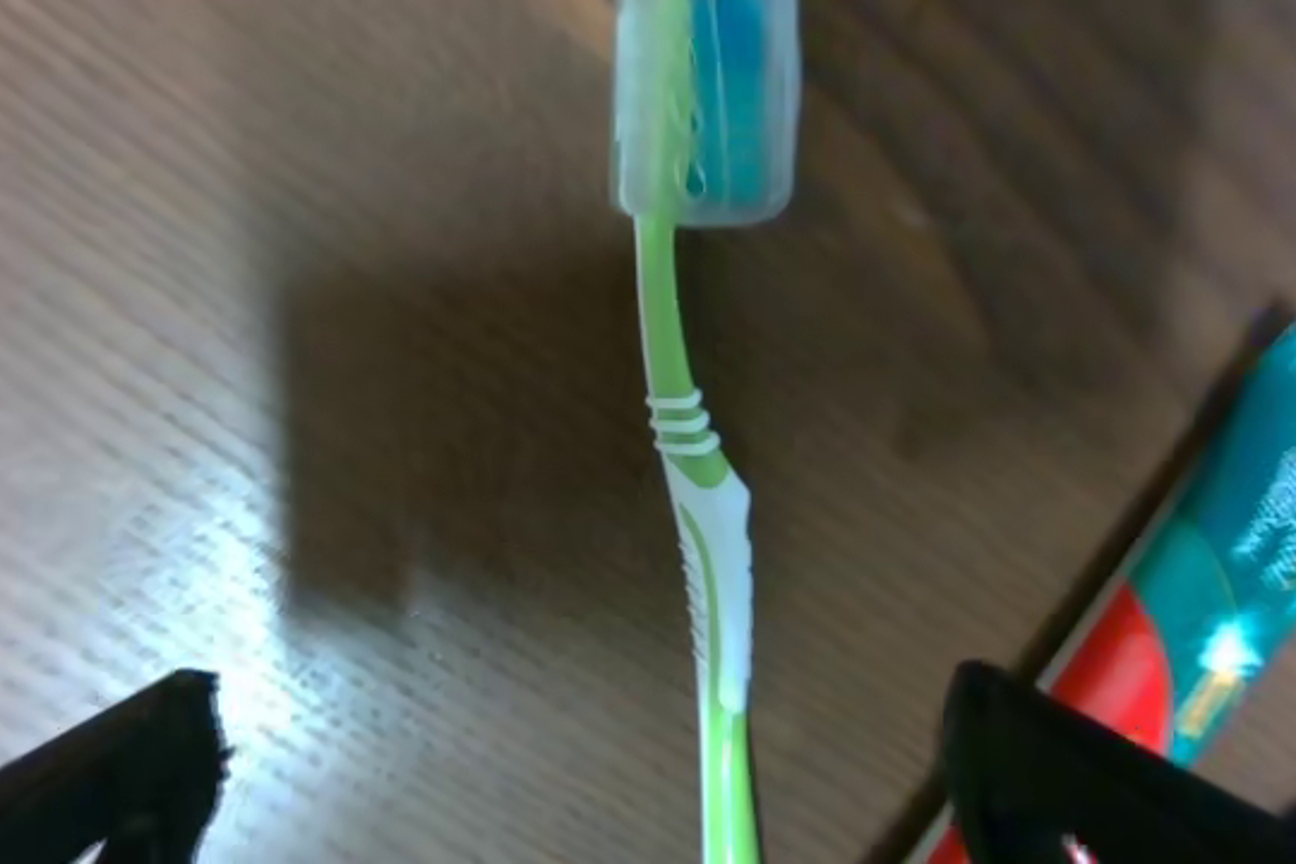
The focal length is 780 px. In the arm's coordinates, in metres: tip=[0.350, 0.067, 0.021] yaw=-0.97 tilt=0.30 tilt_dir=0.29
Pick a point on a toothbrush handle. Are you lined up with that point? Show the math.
Toothbrush handle: at (704, 553)
Where the gripper would land: (540, 604)
Offset right in the picture ≈ 0.024 m
Offset up in the picture ≈ 0.012 m
Picture right, in the arm's axes = (cos(yaw), sin(yaw)) = (cos(-0.97), sin(-0.97)) = (0.565, -0.825)
Picture up, in the arm's axes = (-sin(yaw), cos(yaw)) = (0.825, 0.565)
Move = offset right * picture right + offset up * picture up = 0.024 * (0.565, -0.825) + 0.012 * (0.825, 0.565) = (0.023, -0.013) m
Goal = tip + move = (0.350, 0.067) + (0.023, -0.013) = (0.373, 0.054) m
Length of the move = sqrt(0.023^2 + (-0.013)^2) = 0.026 m
Lined up (within 0.02 m)? 0.026 >= 0.02, so no
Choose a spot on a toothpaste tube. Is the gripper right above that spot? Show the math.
Toothpaste tube: at (1208, 625)
Where the gripper would land: (540, 604)
Offset right in the picture ≈ 0.102 m
Offset up in the picture ≈ 0.000 m
Picture right, in the arm's axes = (cos(yaw), sin(yaw)) = (cos(-0.97), sin(-0.97)) = (0.565, -0.825)
Picture up, in the arm's axes = (-sin(yaw), cos(yaw)) = (0.825, 0.565)
Move = offset right * picture right + offset up * picture up = 0.102 * (0.565, -0.825) + 0.000 * (0.825, 0.565) = (0.058, -0.084) m
Goal = tip + move = (0.350, 0.067) + (0.058, -0.084) = (0.408, -0.017) m
Length of the move = sqrt(0.058^2 + (-0.084)^2) = 0.102 m
Lined up (within 0.02 m)? 0.102 >= 0.02, so no
